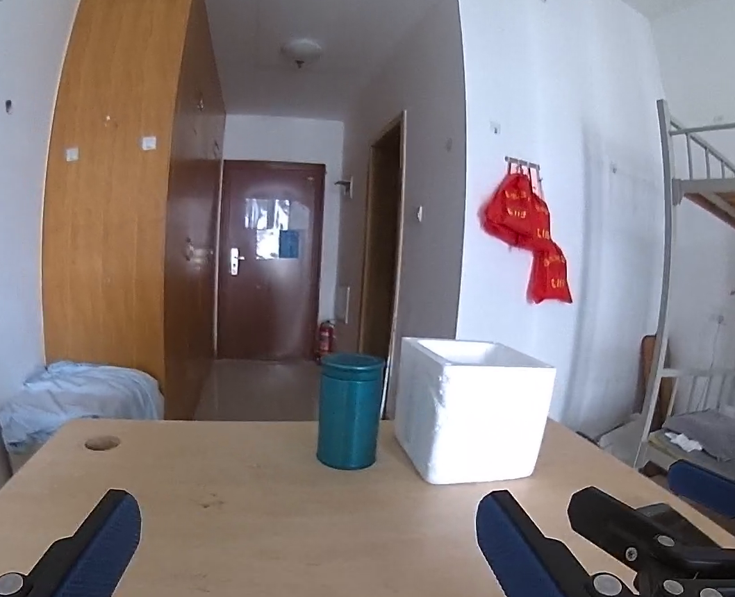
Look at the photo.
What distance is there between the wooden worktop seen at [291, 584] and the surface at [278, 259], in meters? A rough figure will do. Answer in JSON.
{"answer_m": 4.0}
